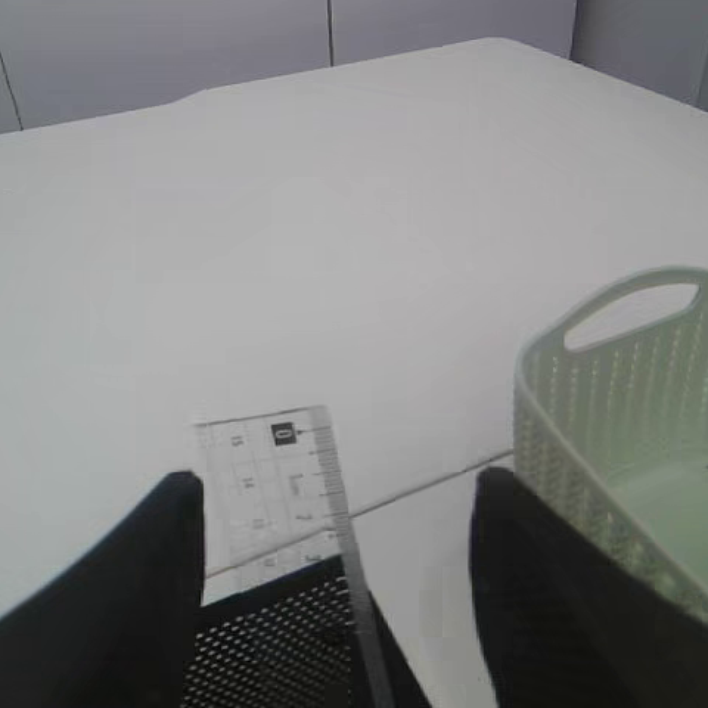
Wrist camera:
How big is the sideways gap from the hand to the pen holder located at (280, 649), and which way? Answer in a sentence.
To be in line with the pen holder located at (280, 649), the fingertips should slide 14 mm left.

distance left right from fingers to the basket located at (649, 400)? Answer in a sentence.
Seen from the wrist camera, the basket located at (649, 400) is offset from the fingertips by 135 mm right.

Could you estimate how far the basket located at (649, 400) is from the camera? Answer in a sentence.
The distance from the camera to the basket located at (649, 400) comes out to 314 mm.

How far does the hand need to go straight ahead to be even with the pen holder located at (280, 649)? Answer in a sentence.
Measured along the approach axis, the fingertips are short of the pen holder located at (280, 649) by 38 mm.

How much up-down offset separates the pen holder located at (280, 649) from the TCP's approach line in the tool frame? Answer in a sentence.
The TCP, moving up or down in the tool frame to center on the pen holder located at (280, 649), needs to go 64 mm down.

